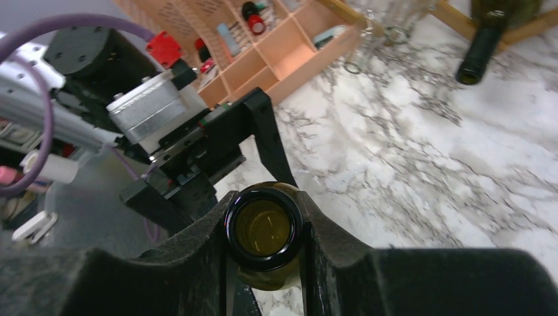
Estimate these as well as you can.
Tell me whether the spot at pixel 136,291 is closer to the camera than the spot at pixel 43,209. (yes/no)
Answer: Yes
Measure how far the spot at pixel 43,209 and the spot at pixel 136,291 are from each other. Round it. Spell it out.
Answer: One hundred seven centimetres
How far off is the spot at pixel 490,131 from whoever took this picture? Round it. Spell it out.
Answer: Thirty-six centimetres
In this picture, how far from the camera is the spot at pixel 496,75? Round it. Spell it out.
Answer: Thirty-eight centimetres
What's the depth of the spot at pixel 228,87 in this frame? Round it. Spell it out.
Answer: Fifty-one centimetres
Which is the far one, the spot at pixel 122,187 or the spot at pixel 430,147?
Answer: The spot at pixel 122,187
Report the point-to-point distance between the spot at pixel 490,131 and the spot at pixel 496,75. Round it. Spell it out.
Answer: Eight centimetres
Quick check: how far is the spot at pixel 122,187 from the spot at pixel 228,87? Round it. Spell it out.
Answer: Thirty-nine centimetres
